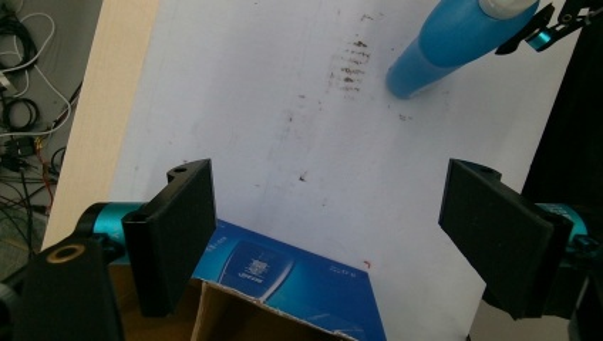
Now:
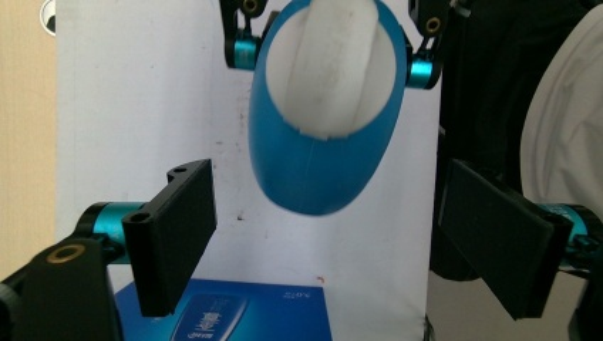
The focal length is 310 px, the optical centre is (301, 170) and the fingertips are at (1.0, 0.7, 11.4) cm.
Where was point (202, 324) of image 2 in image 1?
[251, 268]
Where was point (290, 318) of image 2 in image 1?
[338, 290]
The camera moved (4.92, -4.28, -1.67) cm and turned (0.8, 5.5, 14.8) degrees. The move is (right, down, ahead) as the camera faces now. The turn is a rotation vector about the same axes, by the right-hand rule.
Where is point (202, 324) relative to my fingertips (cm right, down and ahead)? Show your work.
Match in image 1: (251, 268)
Lens distortion: small
Without the rotation = (251, 268) rotated by (-0.8, -5.5, -14.8) degrees = (248, 288)
Shift in x = 248 - 202 = 46 px
Pixels from centre = 248 - 301 = -53 px
Depth = (focal length * move right - pixels from centre * move ahead) / shift = (310 * 4.92 - (-53) * (-1.67)) / 46 = (1525.2 - 88.51) / 46 = 1436.69 / 46 = 31.2 cm
Right of the camera: about -10.1 cm
Down from the camera: about 15.6 cm
Offset = (right, down, depth) - fingertips = (-10.1, 15.6, 31.2) - (1.0, 0.7, 11.4) = (-11.1, 14.9, 19.8) cm
Would the fingertips close on that exact spot? no
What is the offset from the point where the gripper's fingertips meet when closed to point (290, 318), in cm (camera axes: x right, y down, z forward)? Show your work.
Match in image 1: (338, 290)
Lens distortion: small
Without the rotation = (338, 290) rotated by (-0.8, -5.5, -14.8) degrees = (338, 284)
Shift in x = 338 - 290 = 48 px
Pixels from centre = 338 - 301 = 37 px
Depth = (focal length * move right - pixels from centre * move ahead) / shift = (310 * 4.92 - 37 * (-1.67)) / 48 = (1525.2 - (-61.79)) / 48 = 1586.99 / 48 = 33.1 cm
Right of the camera: about -1.2 cm
Down from the camera: about 16.0 cm
Offset = (right, down, depth) - fingertips = (-1.2, 16.0, 33.1) - (1.0, 0.7, 11.4) = (-2.2, 15.3, 21.7) cm
Would the fingertips close on that exact spot? no
